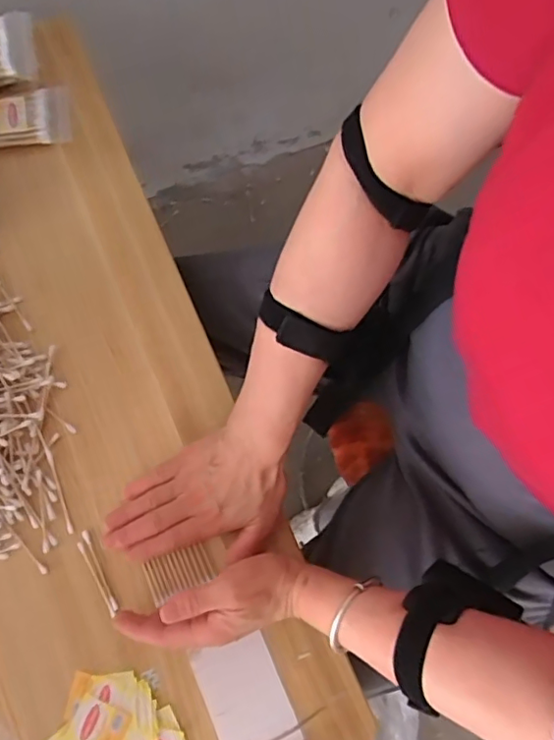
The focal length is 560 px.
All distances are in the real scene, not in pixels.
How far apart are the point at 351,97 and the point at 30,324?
62.4 cm

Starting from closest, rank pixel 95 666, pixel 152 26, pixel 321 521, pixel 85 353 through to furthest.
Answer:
pixel 95 666, pixel 85 353, pixel 152 26, pixel 321 521

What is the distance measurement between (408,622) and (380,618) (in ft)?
0.057

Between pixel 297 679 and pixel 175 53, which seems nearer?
pixel 297 679

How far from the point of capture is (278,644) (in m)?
0.437

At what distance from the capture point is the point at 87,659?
0.420m

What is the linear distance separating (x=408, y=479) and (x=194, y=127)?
608 millimetres

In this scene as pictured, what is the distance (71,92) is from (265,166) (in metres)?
0.475

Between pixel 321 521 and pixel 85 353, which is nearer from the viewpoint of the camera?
pixel 85 353

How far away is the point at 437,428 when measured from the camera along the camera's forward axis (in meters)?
0.415

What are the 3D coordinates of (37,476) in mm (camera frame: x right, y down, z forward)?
(-204, 91, 456)

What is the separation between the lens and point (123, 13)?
641 mm

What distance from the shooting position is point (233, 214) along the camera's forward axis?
3.200ft

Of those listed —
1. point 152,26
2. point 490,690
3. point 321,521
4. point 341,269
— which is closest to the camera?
point 490,690

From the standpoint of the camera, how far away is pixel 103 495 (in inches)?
17.96

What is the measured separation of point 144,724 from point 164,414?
252 mm

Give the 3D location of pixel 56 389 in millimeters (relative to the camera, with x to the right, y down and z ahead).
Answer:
(-194, 18, 479)

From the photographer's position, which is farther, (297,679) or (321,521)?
(321,521)

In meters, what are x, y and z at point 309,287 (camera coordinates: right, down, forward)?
(0.021, -0.053, 0.376)

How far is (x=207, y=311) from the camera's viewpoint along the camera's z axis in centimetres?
53.7

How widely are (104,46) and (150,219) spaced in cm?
27.4

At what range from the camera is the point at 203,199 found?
97.1cm

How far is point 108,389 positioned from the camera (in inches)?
19.40
